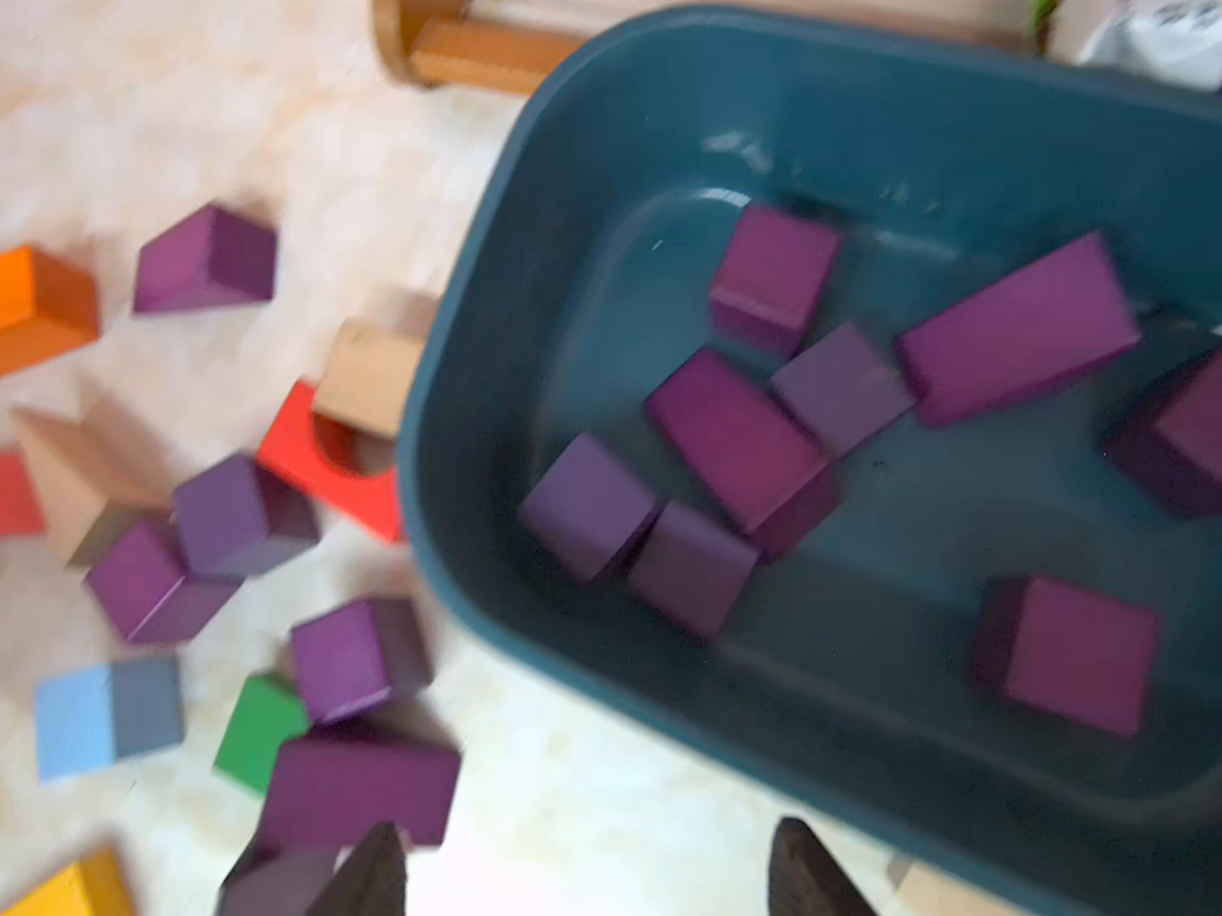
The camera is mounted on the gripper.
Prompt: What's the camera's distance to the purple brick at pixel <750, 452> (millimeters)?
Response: 202 millimeters

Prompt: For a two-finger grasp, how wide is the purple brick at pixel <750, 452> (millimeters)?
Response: 29 millimeters

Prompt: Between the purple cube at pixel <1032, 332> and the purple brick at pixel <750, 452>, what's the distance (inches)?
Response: 3.1 inches

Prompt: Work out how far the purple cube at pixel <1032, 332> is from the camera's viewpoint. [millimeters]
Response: 182 millimeters

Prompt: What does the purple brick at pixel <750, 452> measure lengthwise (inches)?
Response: 2.4 inches

